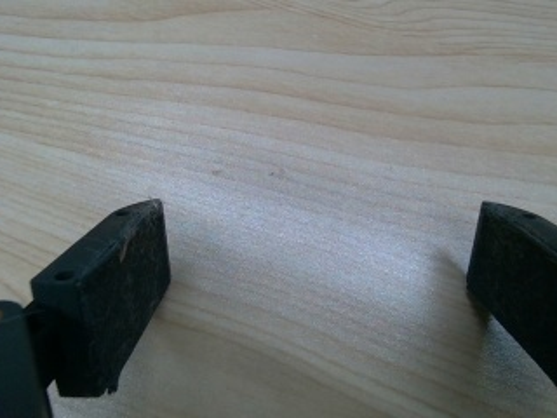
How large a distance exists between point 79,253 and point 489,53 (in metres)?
0.151

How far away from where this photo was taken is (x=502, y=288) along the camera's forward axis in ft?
0.253

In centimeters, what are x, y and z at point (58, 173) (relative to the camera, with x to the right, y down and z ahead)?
(-6.7, -1.1, 11.6)

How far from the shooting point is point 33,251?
10.5cm

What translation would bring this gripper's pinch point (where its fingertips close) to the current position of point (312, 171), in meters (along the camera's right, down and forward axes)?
(-0.001, -0.020, 0.004)

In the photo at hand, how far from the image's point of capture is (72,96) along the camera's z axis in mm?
130

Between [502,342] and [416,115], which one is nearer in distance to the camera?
[502,342]

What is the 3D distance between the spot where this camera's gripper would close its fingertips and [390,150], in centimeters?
3.7

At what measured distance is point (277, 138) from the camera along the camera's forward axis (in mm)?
122

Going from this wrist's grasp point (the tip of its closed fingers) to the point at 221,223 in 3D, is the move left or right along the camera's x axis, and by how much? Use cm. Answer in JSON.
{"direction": "left", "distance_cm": 2.8}

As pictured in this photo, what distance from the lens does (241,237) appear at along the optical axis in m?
0.106

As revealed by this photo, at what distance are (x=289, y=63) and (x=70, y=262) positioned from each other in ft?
0.342

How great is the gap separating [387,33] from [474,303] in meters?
0.104

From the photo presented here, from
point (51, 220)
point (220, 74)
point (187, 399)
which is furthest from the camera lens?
point (220, 74)

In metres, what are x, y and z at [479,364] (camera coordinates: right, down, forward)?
(0.049, 0.038, 0.090)

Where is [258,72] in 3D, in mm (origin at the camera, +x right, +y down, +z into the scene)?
(-7, -49, 135)

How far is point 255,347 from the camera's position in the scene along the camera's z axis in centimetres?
9.3

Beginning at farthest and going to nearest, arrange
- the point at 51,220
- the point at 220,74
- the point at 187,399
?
the point at 220,74, the point at 51,220, the point at 187,399

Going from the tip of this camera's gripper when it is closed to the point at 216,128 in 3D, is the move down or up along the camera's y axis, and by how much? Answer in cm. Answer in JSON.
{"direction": "up", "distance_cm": 3.5}

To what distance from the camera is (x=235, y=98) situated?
0.130m

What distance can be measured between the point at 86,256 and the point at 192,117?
74mm

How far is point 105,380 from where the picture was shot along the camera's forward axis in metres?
0.063

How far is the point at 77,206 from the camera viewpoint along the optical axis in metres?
0.111

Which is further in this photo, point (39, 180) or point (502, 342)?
point (39, 180)

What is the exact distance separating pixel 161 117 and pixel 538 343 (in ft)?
0.387

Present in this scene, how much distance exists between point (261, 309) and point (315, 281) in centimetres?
1.6

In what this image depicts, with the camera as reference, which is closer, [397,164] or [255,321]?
[255,321]
